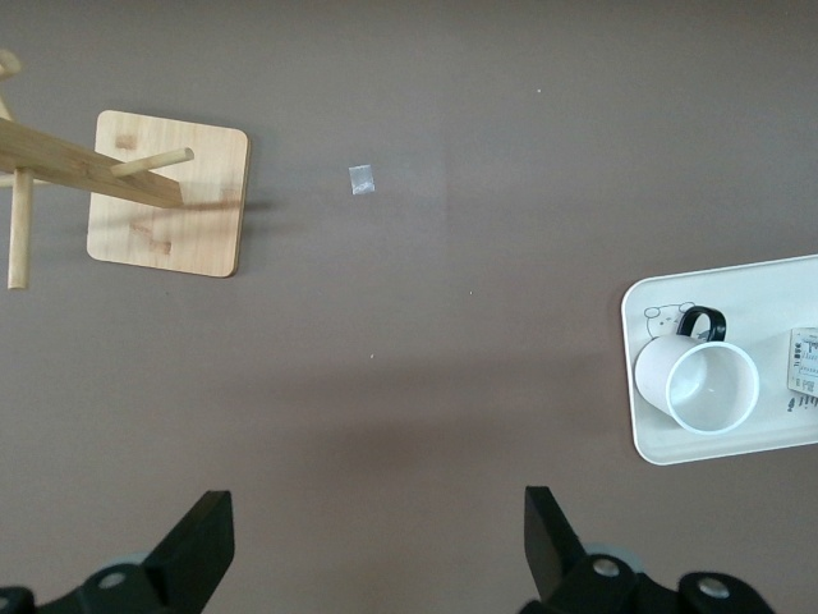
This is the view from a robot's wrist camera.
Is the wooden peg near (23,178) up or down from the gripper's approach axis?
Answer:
up
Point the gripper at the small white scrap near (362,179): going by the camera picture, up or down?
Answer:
up
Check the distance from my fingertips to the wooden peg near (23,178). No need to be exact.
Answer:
~0.30 m
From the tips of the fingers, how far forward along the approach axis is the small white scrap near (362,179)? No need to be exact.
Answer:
~0.40 m
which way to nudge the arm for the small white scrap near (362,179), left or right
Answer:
left
